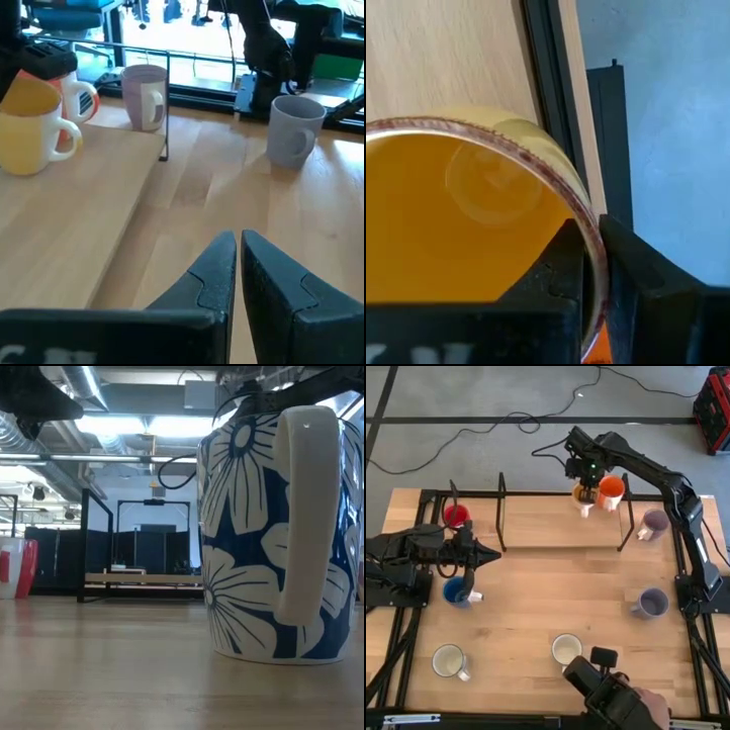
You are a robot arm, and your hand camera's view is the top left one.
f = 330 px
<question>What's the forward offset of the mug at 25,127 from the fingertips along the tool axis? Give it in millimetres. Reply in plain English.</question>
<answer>About 274 mm, forward only.</answer>
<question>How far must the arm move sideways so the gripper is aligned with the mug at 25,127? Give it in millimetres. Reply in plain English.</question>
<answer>Roughly 216 mm to the left.</answer>
